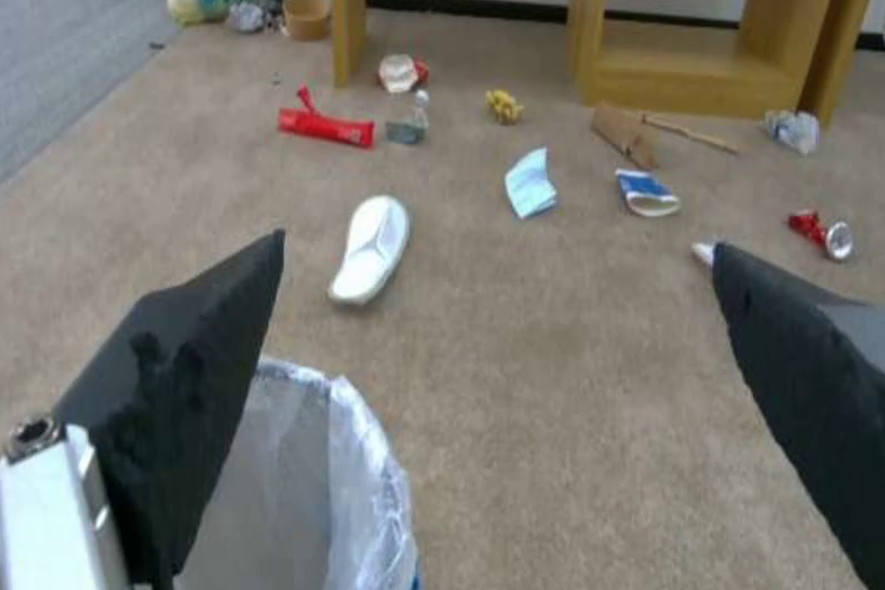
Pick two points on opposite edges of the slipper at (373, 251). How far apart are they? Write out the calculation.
Real size: about 9.7 cm
Edge pixels: (347, 243), (399, 260)
Size in the image = sqrt((399 - 347)^2 + (260 - 243)^2) = 55 px
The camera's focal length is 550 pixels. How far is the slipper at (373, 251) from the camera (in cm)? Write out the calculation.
Depth = focal length * real size / size in the image = 550 * 9.7 / 55 = 97.0 cm
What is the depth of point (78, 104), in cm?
134.2
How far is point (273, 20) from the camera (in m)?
1.805
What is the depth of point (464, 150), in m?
1.280
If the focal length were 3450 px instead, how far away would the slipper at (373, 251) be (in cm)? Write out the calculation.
Depth = focal length * real size / size in the image = 3450 * 9.7 / 55 = 608.5 cm
